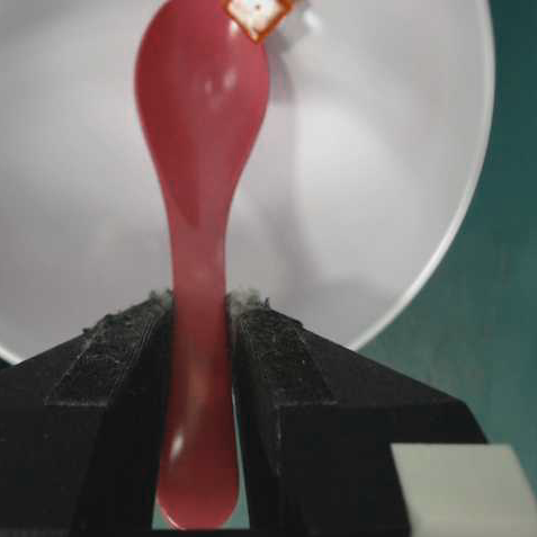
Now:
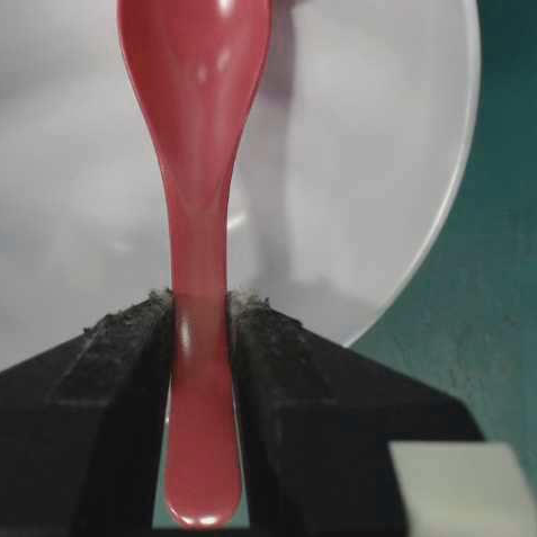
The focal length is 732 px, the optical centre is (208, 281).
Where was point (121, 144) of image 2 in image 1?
hidden
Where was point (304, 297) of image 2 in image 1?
[318, 293]
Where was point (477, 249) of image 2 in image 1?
[469, 256]
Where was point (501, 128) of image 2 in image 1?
[501, 149]
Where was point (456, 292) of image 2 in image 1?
[446, 294]
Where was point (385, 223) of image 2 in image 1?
[397, 232]
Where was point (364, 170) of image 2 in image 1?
[380, 181]
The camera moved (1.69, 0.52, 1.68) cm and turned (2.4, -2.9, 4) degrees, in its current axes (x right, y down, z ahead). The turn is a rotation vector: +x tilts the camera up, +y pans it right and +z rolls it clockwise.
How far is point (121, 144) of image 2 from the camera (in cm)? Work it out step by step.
Match in image 1: hidden, so can't triangulate
Estimated depth ≈ 21.2 cm
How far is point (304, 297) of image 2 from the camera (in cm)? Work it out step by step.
Match in image 1: (318, 293)
Lens distortion: small
With the camera's turn undone = (318, 293) rotated by (-2.4, 2.9, -4) degrees = (358, 315)
Parallax in x = 358 − 304 = 54 px
Pixels from centre = 358 − 208 = 150 px
Depth = (focal length × move right − pixels from centre × move ahead) / parallax = (732 × 1.69 − 150 × 1.68) / 54 = (1237.08 − 252) / 54 = 985.08 / 54 = 18.2 cm
